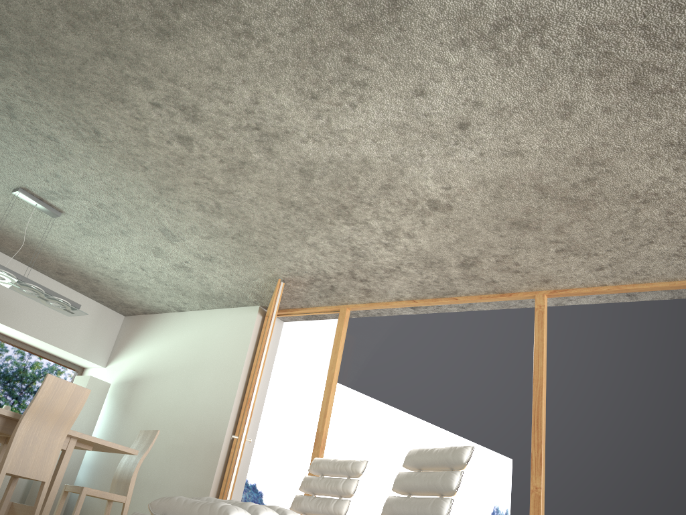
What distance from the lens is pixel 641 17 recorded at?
8.13ft

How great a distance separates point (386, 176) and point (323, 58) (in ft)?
3.33

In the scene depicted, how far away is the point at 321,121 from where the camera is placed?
3.43 metres

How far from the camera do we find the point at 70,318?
22.2 ft

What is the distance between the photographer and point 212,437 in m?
5.65

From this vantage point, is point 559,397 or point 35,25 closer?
point 35,25

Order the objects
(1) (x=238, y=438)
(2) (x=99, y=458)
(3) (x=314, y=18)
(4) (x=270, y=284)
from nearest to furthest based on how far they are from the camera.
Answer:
(3) (x=314, y=18), (1) (x=238, y=438), (4) (x=270, y=284), (2) (x=99, y=458)

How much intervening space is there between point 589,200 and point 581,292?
1.23 m

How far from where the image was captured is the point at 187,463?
5653mm

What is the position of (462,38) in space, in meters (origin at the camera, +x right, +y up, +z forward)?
(0.55, 0.93, 2.74)

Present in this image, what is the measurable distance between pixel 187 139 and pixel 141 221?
1.44 meters

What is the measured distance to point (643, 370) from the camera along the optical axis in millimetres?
4121

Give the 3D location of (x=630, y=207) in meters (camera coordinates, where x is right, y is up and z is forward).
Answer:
(1.75, 0.20, 3.62)

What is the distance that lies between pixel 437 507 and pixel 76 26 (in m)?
3.16

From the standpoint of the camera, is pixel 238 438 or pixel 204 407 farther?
pixel 204 407

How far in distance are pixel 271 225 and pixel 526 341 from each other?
2198 mm

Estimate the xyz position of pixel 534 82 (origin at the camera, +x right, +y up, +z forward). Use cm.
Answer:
(93, 76, 289)

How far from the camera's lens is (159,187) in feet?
14.5

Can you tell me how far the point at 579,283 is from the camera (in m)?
4.58

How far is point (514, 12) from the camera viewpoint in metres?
2.57

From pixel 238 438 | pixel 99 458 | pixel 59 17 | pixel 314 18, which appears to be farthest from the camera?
pixel 99 458

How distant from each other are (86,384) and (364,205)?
13.4ft

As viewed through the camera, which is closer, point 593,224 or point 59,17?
point 59,17
